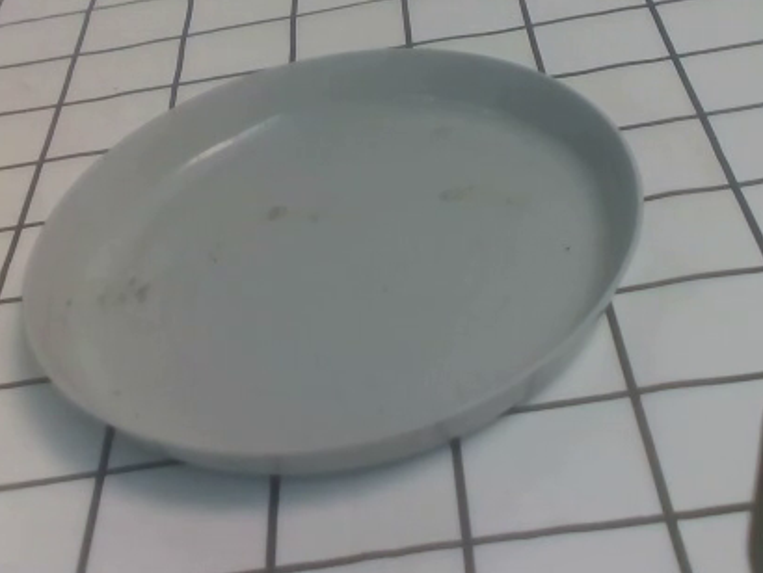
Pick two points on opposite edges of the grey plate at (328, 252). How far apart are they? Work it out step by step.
True size ~ 18.7 cm
Edges: (24, 330), (641, 198)
Apparent size = sqrt((641 - 24)**2 + (330 - 198)**2) = 631 px
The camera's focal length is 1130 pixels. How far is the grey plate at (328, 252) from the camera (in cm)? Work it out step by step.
Depth = focal length * true size / apparent size = 1130 * 18.7 / 631 = 33.5 cm
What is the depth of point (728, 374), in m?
0.300
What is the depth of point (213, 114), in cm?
41.1
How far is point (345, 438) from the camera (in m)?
0.301
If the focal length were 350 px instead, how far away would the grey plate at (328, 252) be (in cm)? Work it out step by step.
Depth = focal length * true size / apparent size = 350 * 18.7 / 631 = 10.4 cm
